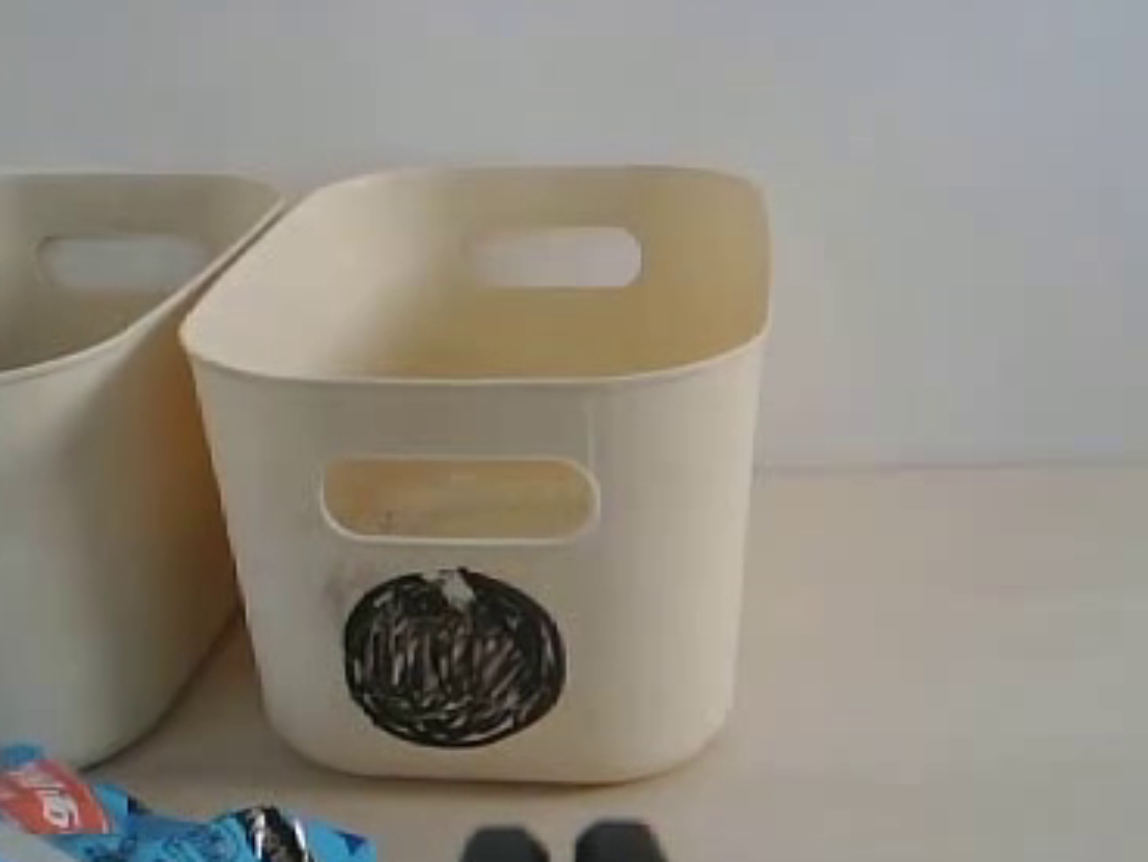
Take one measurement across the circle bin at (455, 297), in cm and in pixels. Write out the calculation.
Real size ≈ 15.7 cm
Opposite edges: (219, 474), (751, 474)
Size in the image = 751 - 219 = 532 px
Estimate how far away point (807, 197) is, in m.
0.637
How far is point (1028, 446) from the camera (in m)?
0.689
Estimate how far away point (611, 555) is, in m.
0.439
